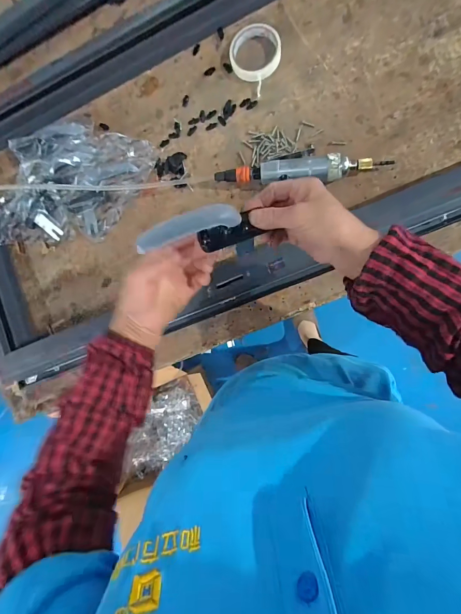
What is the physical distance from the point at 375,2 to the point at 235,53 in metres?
0.247

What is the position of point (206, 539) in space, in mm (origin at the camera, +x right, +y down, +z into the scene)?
(-16, 153, 200)

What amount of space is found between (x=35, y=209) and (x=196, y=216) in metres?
0.450

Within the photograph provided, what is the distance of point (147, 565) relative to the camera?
0.198 m

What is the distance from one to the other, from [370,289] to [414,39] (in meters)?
0.499

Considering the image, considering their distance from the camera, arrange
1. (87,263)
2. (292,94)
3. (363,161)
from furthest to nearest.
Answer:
(87,263)
(292,94)
(363,161)

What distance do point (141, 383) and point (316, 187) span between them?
0.305 m

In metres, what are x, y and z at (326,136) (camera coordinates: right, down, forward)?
(0.167, -0.297, 0.531)

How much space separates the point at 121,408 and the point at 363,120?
0.591m

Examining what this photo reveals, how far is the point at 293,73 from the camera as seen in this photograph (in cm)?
54.4

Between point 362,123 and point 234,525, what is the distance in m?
0.605

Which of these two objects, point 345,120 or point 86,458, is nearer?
point 86,458

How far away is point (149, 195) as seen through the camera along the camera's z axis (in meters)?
0.595

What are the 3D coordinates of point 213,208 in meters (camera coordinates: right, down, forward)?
(-0.018, -0.104, 0.322)

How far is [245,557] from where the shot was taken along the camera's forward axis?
0.615ft

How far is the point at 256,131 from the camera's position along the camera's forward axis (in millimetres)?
553

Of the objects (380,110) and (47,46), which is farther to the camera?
(47,46)

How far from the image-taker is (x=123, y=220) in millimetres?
604

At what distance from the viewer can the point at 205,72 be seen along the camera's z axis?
1.875 feet

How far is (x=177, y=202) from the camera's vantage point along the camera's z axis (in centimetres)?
59.0

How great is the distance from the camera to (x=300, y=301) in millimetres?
545

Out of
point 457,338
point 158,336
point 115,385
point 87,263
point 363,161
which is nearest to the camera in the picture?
point 457,338
